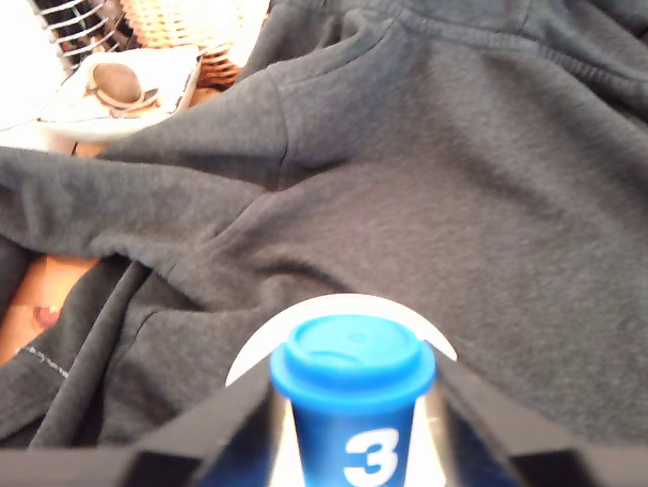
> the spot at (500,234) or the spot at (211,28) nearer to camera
spot at (500,234)
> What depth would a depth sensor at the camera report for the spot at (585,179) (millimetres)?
304
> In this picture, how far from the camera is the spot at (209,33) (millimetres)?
422
